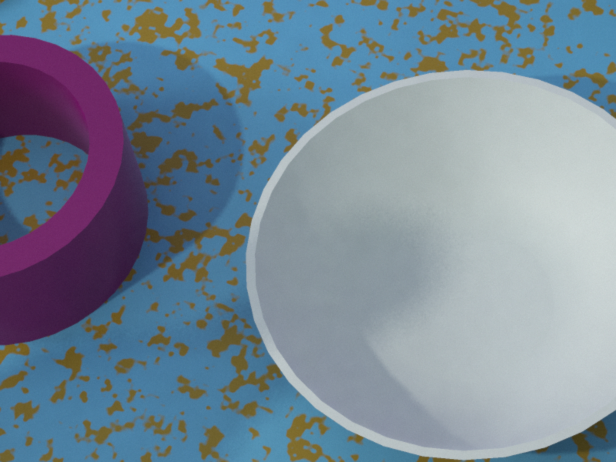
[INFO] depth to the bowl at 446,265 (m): 0.609
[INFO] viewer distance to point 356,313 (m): 0.602
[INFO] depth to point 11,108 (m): 0.642
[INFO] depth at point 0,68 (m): 0.619
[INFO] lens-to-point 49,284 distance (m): 0.588
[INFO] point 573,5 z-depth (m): 0.663
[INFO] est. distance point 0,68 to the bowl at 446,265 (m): 0.172
